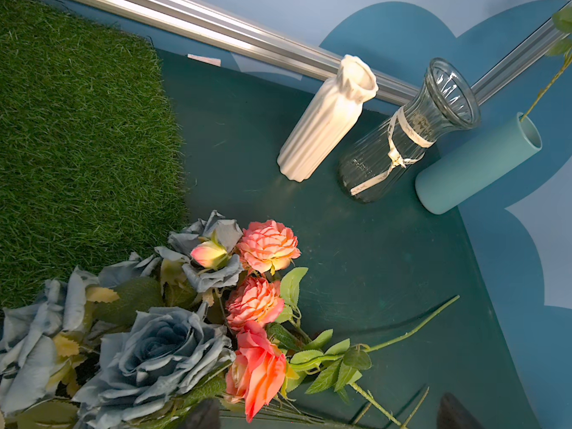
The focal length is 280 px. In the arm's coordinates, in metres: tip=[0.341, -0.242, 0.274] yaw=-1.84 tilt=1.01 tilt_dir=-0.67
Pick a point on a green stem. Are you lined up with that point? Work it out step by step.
Green stem: at (397, 339)
Going straight down, the gripper lands at: (196, 386)
Gap right in the picture ≈ 0.280 m
Gap up in the picture ≈ 0.057 m
Picture right, in the arm's axes = (cos(yaw), sin(yaw)) = (cos(-1.84), sin(-1.84)) = (-0.266, -0.964)
Picture up, in the arm's axes = (-sin(yaw), cos(yaw)) = (0.964, -0.266)
Move = gap right * picture right + gap up * picture up = 0.280 * (-0.266, -0.964) + 0.057 * (0.964, -0.266) = (-0.020, -0.285) m
Target = tip + move = (0.341, -0.242) + (-0.020, -0.285) = (0.321, -0.527) m
Length of the move = sqrt((-0.020)^2 + (-0.285)^2) = 0.286 m
Lined up (within 0.02 m)? 0.286 >= 0.02, so no
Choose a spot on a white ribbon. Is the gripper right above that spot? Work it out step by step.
White ribbon: at (397, 162)
Going straight down, the gripper lands at: (196, 386)
Gap right in the picture ≈ 0.201 m
Gap up in the picture ≈ 0.266 m
Picture right, in the arm's axes = (cos(yaw), sin(yaw)) = (cos(-1.84), sin(-1.84)) = (-0.266, -0.964)
Picture up, in the arm's axes = (-sin(yaw), cos(yaw)) = (0.964, -0.266)
Move = gap right * picture right + gap up * picture up = 0.201 * (-0.266, -0.964) + 0.266 * (0.964, -0.266) = (0.203, -0.265) m
Target = tip + move = (0.341, -0.242) + (0.203, -0.265) = (0.544, -0.507) m
Length of the move = sqrt(0.203^2 + (-0.265)^2) = 0.334 m
Lined up (within 0.02 m)? 0.334 >= 0.02, so no
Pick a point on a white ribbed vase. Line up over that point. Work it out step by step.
White ribbed vase: at (332, 113)
Going straight down, the gripper lands at: (196, 386)
Gap right in the picture ≈ 0.078 m
Gap up in the picture ≈ 0.267 m
Picture right, in the arm's axes = (cos(yaw), sin(yaw)) = (cos(-1.84), sin(-1.84)) = (-0.266, -0.964)
Picture up, in the arm's axes = (-sin(yaw), cos(yaw)) = (0.964, -0.266)
Move = gap right * picture right + gap up * picture up = 0.078 * (-0.266, -0.964) + 0.267 * (0.964, -0.266) = (0.237, -0.146) m
Target = tip + move = (0.341, -0.242) + (0.237, -0.146) = (0.578, -0.388) m
Length of the move = sqrt(0.237^2 + (-0.146)^2) = 0.278 m
Lined up before moving (within 0.02 m)? 0.278 >= 0.02, so no
